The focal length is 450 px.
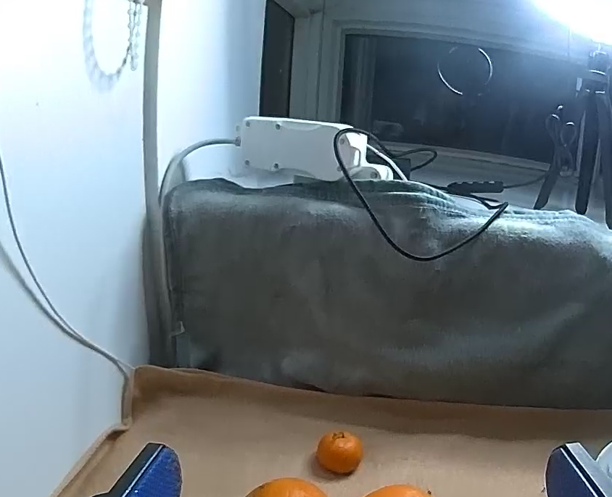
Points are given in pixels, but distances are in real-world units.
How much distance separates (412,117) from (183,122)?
0.796 m

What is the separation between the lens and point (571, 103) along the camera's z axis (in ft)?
1.359

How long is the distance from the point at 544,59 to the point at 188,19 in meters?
0.931

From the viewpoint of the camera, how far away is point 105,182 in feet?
1.159

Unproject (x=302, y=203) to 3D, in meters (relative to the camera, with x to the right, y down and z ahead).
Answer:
(-0.004, -0.040, 0.397)

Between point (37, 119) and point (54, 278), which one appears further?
point (54, 278)

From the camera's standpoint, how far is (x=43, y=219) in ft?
0.925

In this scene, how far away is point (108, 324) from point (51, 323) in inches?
2.98

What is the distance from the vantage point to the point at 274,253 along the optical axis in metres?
0.401

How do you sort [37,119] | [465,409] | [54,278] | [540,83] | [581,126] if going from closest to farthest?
[37,119] < [54,278] < [465,409] < [581,126] < [540,83]

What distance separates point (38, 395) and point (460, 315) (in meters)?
0.346

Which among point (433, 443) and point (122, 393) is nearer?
point (433, 443)

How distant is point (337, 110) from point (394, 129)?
157 mm

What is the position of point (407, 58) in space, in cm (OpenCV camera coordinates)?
(24.2, -49.7, 105.6)

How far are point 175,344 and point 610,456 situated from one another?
1.379 ft

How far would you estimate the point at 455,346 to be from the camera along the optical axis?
36.0 cm

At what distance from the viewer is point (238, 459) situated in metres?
0.339

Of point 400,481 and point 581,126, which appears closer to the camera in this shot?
point 400,481

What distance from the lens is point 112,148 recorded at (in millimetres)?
356

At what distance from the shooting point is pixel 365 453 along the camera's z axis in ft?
1.139

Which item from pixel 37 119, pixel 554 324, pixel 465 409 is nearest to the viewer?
pixel 37 119

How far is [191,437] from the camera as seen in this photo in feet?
1.185

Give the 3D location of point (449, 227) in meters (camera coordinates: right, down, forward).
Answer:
(0.119, -0.019, 0.360)
